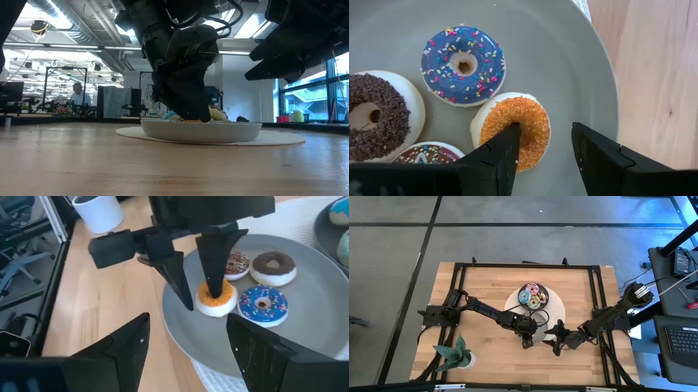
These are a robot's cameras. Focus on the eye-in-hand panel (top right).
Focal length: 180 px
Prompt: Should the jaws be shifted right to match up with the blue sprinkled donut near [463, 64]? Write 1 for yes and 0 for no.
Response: 0

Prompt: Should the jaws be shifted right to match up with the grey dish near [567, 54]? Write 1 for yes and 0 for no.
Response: 1

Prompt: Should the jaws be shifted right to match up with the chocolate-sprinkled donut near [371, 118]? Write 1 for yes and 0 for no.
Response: 0

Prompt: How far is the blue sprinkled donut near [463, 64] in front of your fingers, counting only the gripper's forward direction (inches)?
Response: roughly 0.3 inches

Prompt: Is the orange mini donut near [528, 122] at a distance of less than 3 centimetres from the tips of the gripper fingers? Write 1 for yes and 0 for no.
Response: 1

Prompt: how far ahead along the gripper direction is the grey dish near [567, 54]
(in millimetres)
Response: roughly 38 millimetres

